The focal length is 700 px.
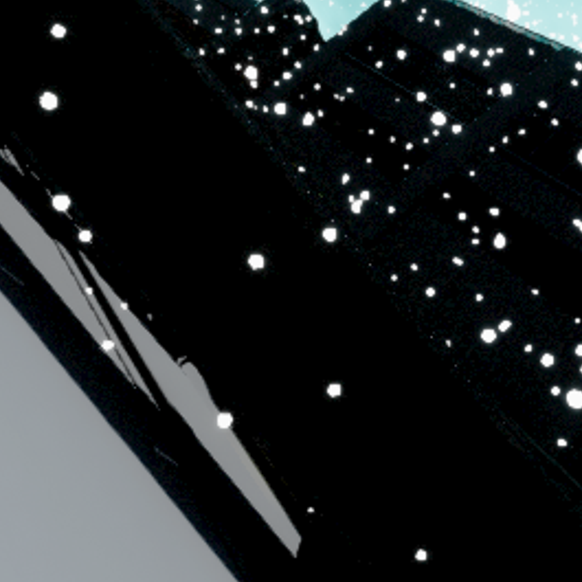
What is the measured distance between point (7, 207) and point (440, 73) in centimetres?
1571

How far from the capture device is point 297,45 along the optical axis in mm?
27763

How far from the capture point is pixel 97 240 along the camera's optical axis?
9.70 metres

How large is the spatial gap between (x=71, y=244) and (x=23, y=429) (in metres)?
9.40

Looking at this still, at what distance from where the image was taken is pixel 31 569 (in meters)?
5.44

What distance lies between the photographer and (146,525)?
26.7ft

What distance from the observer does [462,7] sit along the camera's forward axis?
24.9m

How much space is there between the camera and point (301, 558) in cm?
1176

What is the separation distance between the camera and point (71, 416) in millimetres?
8575

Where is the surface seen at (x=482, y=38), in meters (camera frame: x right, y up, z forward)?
(6.66, 8.85, 23.62)

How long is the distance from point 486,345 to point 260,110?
42.7 feet

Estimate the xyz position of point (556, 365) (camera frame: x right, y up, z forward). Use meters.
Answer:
(6.35, -1.71, 16.81)

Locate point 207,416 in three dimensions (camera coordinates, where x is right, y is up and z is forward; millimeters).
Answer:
(-1713, -2524, 14908)

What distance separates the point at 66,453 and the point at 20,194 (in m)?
10.2

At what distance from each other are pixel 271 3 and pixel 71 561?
25548 millimetres

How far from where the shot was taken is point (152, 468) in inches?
390

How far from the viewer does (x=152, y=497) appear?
9056 mm
